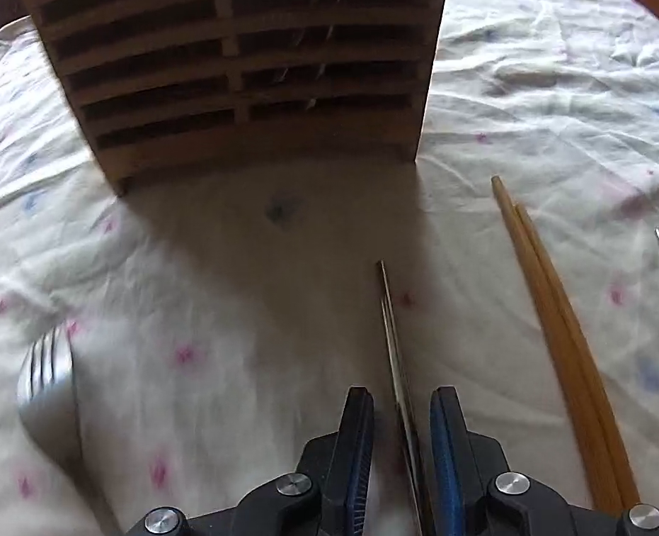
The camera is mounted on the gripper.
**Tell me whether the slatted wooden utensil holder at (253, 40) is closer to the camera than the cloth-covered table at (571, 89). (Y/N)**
Y

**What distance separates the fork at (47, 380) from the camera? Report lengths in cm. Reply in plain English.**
The distance between the lens and the fork at (47, 380) is 13.7 centimetres.

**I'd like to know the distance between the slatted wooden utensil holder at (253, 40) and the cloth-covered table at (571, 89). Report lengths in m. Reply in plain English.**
The straight-line distance between the slatted wooden utensil holder at (253, 40) and the cloth-covered table at (571, 89) is 0.214 metres.

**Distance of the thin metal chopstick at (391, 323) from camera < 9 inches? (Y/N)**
Y

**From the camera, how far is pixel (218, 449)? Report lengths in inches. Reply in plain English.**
Looking through the camera, pixel (218, 449) is about 5.3 inches away.

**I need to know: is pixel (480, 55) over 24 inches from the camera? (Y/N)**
N

